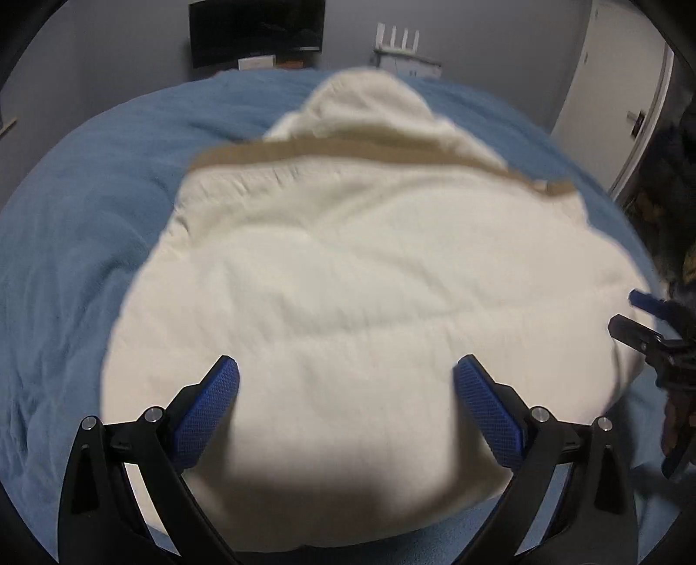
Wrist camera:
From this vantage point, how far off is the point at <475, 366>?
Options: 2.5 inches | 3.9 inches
3.9 inches

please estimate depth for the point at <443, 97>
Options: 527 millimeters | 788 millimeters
527 millimeters

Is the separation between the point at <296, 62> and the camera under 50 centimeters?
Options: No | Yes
No

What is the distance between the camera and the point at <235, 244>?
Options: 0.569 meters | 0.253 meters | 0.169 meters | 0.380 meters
0.169 meters

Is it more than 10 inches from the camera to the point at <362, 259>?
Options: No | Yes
No

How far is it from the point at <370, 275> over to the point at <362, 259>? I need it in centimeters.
1.3 centimeters.

